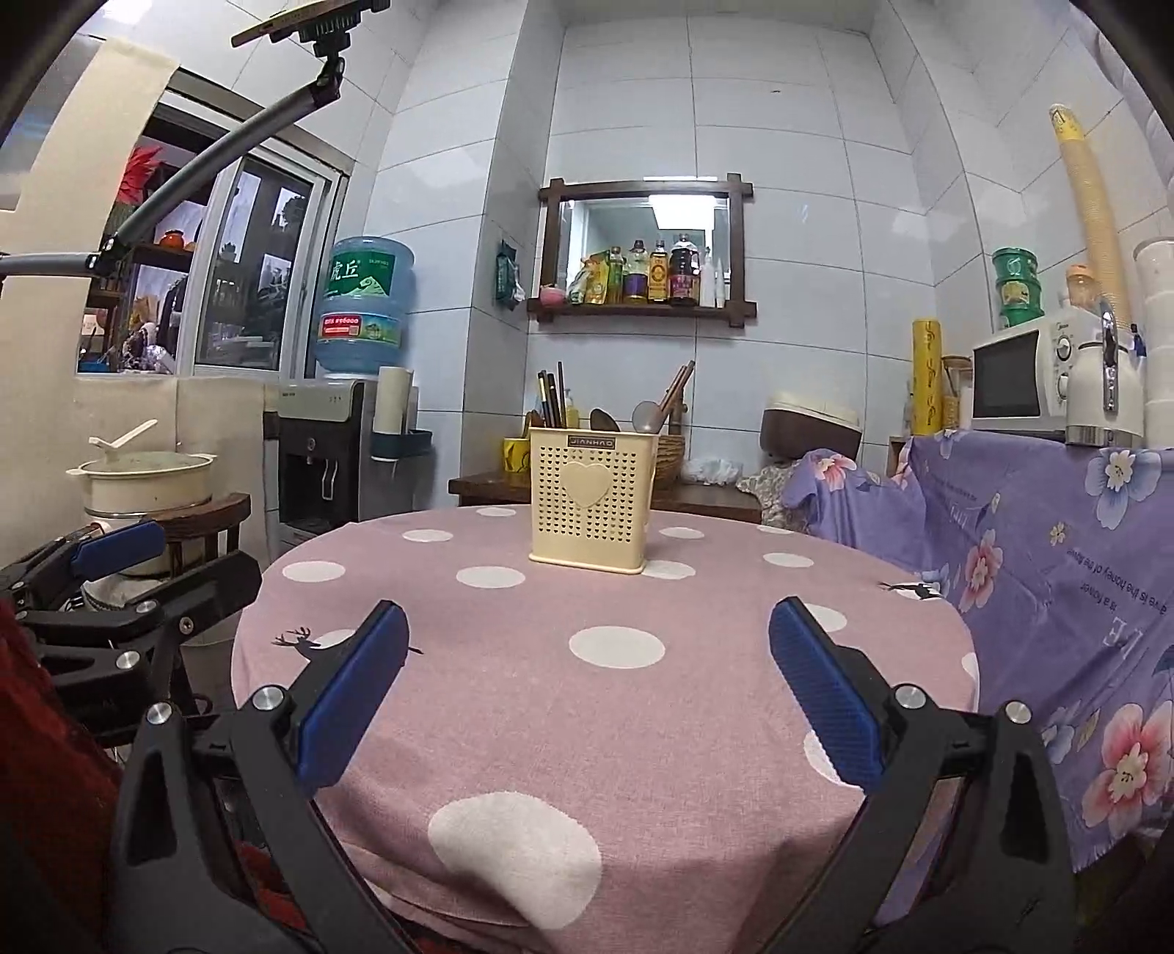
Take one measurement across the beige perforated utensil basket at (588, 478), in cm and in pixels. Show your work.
Physical size ≈ 13.5 cm
Edge pixels: (531, 497), (650, 504)
Apparent size = √((650 − 531)² + (504 − 497)²) = 119 px
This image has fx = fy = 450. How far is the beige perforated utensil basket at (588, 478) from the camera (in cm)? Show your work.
Distance = focal length × physical size ÷ apparent size = 450 × 13.5 ÷ 119 = 51.1 cm
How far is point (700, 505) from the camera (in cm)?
99.4
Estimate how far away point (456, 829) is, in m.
0.134
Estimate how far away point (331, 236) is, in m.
1.146
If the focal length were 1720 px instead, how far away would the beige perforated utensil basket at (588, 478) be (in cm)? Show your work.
Distance = focal length × physical size ÷ apparent size = 1720 × 13.5 ÷ 119 = 195.1 cm
